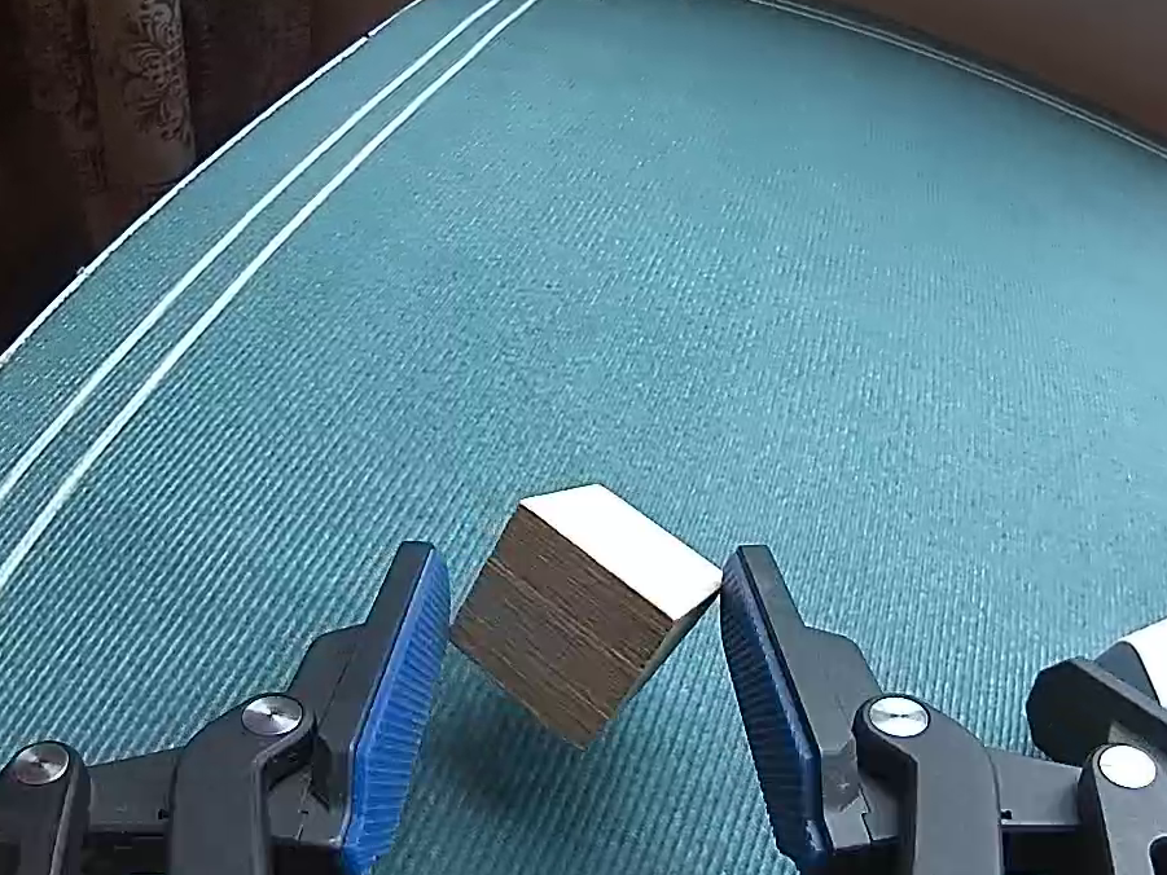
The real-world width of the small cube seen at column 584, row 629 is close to 3.2 cm.
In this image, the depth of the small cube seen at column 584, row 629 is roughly 11.5 cm.
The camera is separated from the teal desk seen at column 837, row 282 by 23.1 cm.
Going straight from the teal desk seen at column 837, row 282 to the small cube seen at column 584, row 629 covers 15.3 cm.
